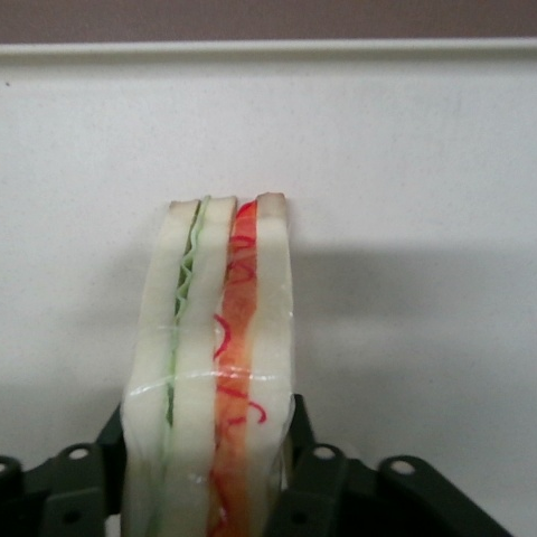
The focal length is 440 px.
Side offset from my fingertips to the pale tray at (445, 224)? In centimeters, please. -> right: 9.6 cm
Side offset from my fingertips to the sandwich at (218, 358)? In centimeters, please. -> right: 0.4 cm
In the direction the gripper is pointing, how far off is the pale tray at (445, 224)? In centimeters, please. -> about 3.0 cm
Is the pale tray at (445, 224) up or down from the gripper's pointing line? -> up
